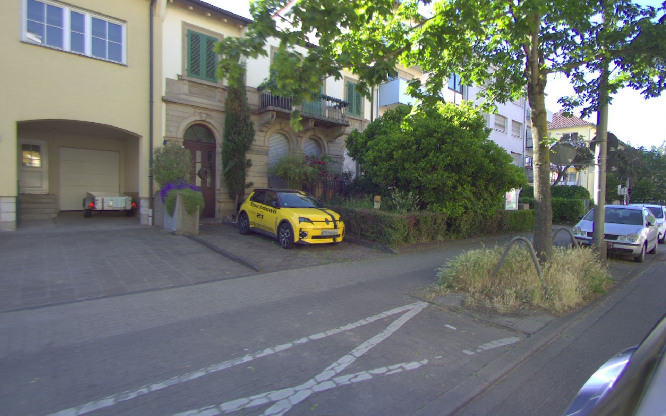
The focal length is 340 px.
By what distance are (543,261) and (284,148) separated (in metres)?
10.7

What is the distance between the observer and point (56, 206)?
1442 centimetres

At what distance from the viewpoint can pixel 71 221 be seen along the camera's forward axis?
11.8m

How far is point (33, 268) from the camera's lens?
6.02 m

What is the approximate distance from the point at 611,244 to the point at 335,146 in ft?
35.6

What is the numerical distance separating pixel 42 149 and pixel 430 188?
15514mm

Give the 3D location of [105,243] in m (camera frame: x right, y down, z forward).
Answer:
(-5.36, 0.91, 8.27)

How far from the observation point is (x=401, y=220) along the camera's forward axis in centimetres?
912

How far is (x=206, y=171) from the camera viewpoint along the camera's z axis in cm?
1331

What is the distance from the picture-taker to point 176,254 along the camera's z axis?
7.68 m

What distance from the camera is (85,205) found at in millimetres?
12751

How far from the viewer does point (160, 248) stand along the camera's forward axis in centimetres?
811

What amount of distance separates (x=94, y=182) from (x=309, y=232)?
40.5ft

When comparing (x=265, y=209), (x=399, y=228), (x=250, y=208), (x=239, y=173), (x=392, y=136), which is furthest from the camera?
(x=239, y=173)

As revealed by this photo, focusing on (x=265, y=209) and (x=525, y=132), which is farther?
(x=525, y=132)

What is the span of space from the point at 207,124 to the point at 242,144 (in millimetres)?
1674

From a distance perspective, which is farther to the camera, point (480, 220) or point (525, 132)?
point (525, 132)

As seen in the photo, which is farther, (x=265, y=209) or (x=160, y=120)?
(x=160, y=120)

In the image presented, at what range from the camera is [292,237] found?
347 inches

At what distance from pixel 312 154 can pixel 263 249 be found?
6253 mm

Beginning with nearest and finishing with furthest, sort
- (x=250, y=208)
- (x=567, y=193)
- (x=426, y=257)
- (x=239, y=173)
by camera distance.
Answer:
(x=426, y=257), (x=250, y=208), (x=239, y=173), (x=567, y=193)

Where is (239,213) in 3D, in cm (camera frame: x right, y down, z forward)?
(-287, 28, 1114)

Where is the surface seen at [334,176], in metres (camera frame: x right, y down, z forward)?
(0.25, -1.05, 13.93)
